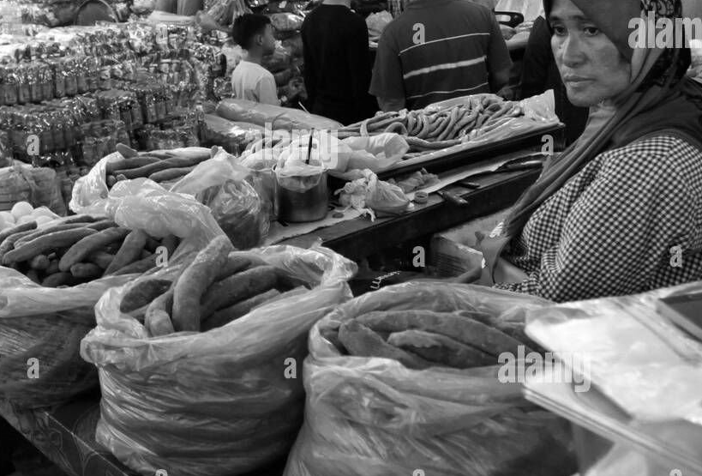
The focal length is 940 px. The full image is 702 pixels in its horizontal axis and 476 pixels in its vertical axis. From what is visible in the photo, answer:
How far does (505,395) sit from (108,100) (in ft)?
14.0

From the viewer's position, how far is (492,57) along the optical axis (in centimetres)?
537

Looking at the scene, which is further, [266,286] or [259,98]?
[259,98]

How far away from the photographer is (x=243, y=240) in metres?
2.90

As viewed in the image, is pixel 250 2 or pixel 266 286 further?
pixel 250 2

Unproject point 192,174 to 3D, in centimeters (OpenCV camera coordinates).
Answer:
(-49, -20, 289)

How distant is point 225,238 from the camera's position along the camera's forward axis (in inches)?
87.1

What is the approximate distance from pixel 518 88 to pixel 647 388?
5.22 metres

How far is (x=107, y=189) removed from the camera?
10.0 feet

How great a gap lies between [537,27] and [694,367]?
4.91 metres

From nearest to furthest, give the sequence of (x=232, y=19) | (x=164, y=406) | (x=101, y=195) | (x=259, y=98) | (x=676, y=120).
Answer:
(x=164, y=406)
(x=676, y=120)
(x=101, y=195)
(x=259, y=98)
(x=232, y=19)

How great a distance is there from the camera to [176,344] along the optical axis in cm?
176

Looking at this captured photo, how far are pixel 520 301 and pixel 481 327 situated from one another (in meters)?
0.22

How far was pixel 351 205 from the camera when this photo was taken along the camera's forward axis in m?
3.44

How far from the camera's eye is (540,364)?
1.46 m

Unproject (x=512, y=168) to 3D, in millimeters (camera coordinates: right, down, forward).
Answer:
(678, -295, 4023)

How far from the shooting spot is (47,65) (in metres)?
5.27

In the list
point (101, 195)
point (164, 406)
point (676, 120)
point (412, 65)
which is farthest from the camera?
point (412, 65)

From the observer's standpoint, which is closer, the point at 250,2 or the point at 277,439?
the point at 277,439

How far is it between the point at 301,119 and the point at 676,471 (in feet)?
15.9

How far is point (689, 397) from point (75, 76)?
16.0 feet

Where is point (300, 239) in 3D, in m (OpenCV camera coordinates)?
(-0.17, 0.01, 3.15)

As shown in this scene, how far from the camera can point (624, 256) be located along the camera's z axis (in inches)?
85.3
